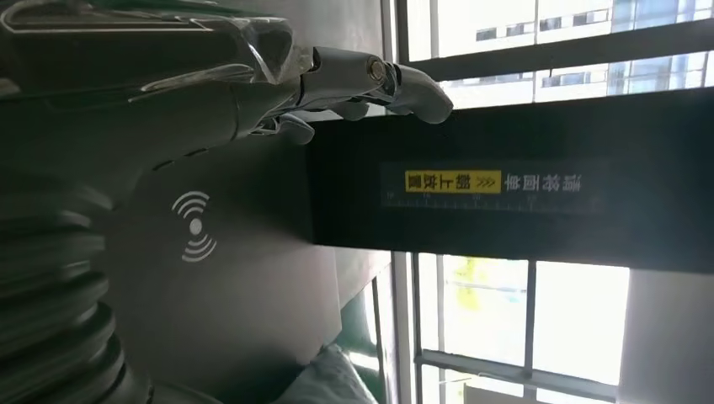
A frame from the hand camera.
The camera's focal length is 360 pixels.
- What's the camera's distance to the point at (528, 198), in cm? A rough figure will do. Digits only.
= 28
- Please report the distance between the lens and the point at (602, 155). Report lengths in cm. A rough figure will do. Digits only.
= 25
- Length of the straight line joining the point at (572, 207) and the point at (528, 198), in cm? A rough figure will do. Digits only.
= 3
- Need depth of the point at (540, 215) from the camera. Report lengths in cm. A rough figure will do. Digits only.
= 28
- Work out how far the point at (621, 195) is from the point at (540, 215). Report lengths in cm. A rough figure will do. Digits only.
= 5
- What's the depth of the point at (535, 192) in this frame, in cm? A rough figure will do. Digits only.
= 28
